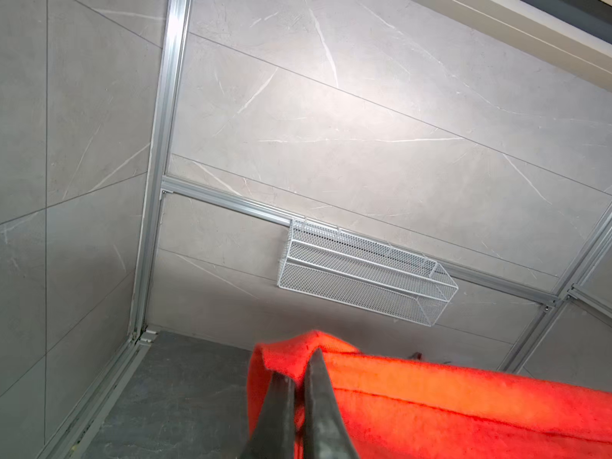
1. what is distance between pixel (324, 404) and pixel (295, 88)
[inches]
24.0 in
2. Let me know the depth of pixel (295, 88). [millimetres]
571 mm
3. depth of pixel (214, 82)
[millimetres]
557 mm
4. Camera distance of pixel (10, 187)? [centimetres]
29.2 cm
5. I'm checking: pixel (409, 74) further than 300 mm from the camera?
Yep
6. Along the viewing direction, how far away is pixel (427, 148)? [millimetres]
633 mm
